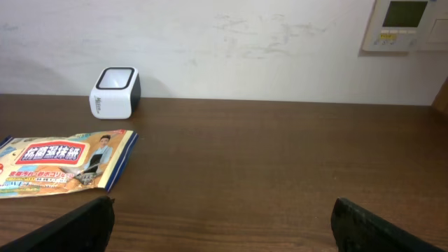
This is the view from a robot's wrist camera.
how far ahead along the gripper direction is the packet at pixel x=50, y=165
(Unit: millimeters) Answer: about 199 mm
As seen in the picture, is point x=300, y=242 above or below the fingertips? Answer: below
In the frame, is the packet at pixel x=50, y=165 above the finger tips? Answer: yes
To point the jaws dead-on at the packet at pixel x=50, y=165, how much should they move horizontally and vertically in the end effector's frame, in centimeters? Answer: left by 25.0 cm; down by 11.8 cm
